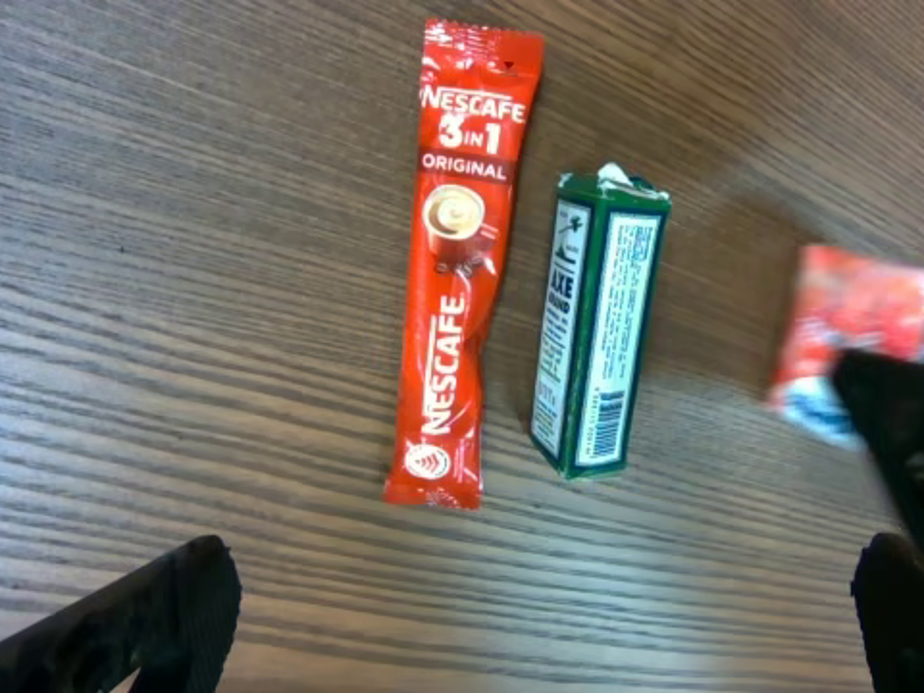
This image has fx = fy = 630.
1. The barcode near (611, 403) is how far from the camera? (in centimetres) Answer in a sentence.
Looking through the camera, the barcode near (611, 403) is about 21 centimetres away.
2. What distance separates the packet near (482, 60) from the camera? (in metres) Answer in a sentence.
In this image, the depth of the packet near (482, 60) is roughly 0.18 metres.
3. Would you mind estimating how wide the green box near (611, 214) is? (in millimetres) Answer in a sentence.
The real width of the green box near (611, 214) is roughly 34 millimetres.
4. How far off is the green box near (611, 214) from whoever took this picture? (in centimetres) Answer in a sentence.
In this image, the depth of the green box near (611, 214) is roughly 18 centimetres.
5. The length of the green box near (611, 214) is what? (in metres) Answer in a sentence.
Based on the photo, the length of the green box near (611, 214) is estimated at 0.10 metres.
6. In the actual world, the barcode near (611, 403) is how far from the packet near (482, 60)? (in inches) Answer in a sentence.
The segment joining the barcode near (611, 403) and the packet near (482, 60) has a length of 4 inches.
